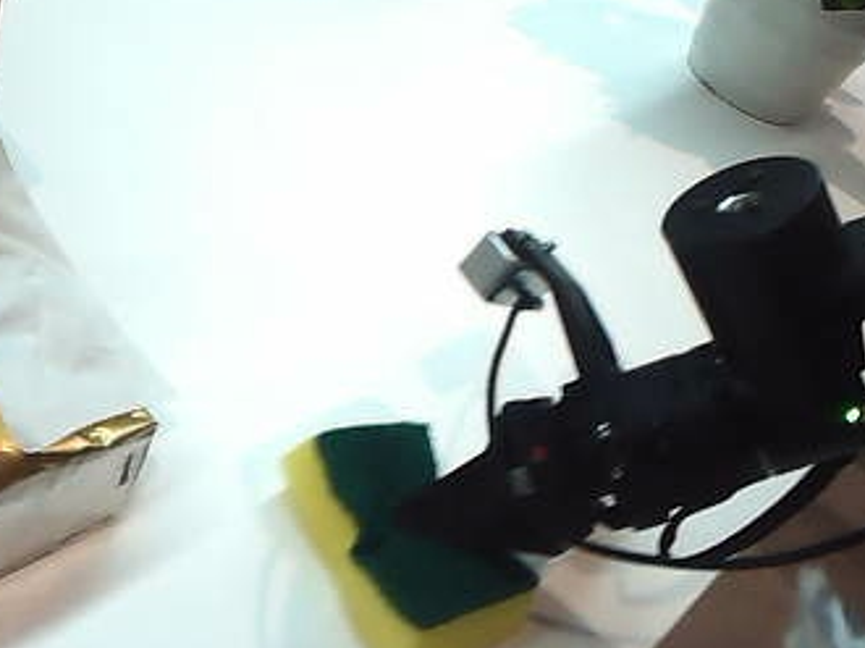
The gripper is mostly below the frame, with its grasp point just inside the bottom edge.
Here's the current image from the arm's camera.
Moving straight along its axis, the tool tip reaches the level of the sponge after 252 millimeters.
